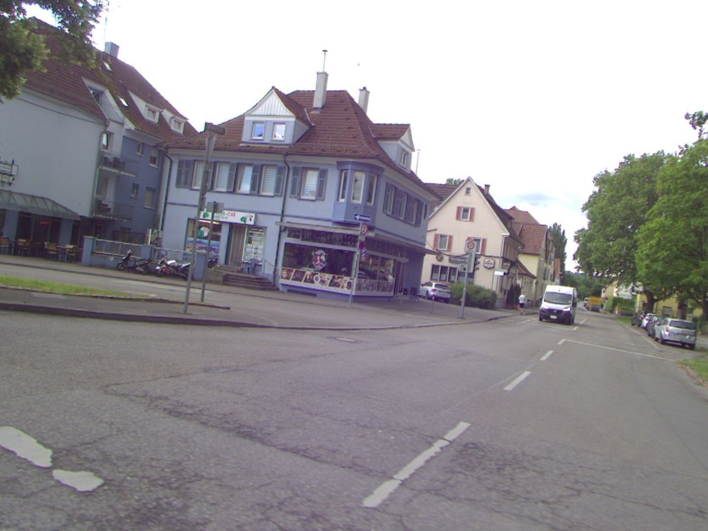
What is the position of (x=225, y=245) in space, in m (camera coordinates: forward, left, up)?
(32.35, 7.32, 1.13)

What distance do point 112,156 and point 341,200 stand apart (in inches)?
687

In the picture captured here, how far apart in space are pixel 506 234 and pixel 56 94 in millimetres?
34068

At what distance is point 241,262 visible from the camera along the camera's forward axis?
3331cm

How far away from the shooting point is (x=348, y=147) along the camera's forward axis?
30.2 m

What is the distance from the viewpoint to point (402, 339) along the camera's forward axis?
49.2ft

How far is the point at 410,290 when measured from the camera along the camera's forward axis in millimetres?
36972

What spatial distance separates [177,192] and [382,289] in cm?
1345

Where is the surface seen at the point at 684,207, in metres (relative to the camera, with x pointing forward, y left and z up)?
(49.31, -29.81, 5.03)

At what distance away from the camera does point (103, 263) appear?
2945 cm

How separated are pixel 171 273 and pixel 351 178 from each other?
10.1 meters

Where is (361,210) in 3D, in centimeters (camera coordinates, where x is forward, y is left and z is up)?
(2884, -40, 272)

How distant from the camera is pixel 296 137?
31440mm

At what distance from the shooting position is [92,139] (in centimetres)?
3478

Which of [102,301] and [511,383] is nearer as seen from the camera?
[511,383]

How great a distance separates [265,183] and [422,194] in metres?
10.6

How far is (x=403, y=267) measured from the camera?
35.2m

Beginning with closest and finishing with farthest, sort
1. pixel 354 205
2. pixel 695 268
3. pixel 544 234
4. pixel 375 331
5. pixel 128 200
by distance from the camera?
pixel 375 331 → pixel 354 205 → pixel 128 200 → pixel 695 268 → pixel 544 234

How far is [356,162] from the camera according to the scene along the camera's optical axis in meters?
28.7

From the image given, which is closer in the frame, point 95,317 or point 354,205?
point 95,317

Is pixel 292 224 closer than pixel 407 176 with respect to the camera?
Yes

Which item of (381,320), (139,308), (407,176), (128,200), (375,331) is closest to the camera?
(139,308)

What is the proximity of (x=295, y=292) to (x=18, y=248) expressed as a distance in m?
14.5
